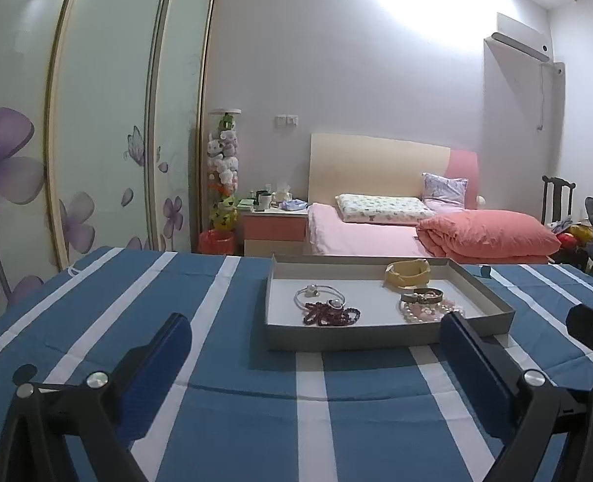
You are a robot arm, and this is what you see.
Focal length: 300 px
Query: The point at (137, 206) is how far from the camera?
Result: 1.40 m
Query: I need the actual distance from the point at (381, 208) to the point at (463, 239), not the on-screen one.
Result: 0.84 m
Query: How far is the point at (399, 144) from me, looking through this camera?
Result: 2.24 m
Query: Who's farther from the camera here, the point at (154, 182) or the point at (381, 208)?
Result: The point at (381, 208)
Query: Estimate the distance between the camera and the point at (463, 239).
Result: 1.21 m
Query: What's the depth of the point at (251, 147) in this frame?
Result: 2.29 m
